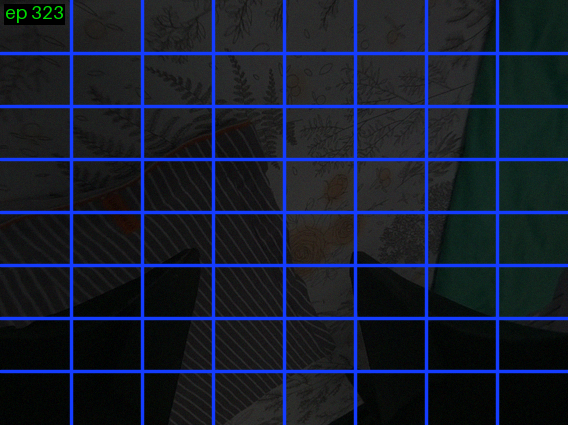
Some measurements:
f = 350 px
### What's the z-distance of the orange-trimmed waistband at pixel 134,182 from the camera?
Approximately 18 centimetres.

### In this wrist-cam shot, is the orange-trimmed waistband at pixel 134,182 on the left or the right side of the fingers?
Left.

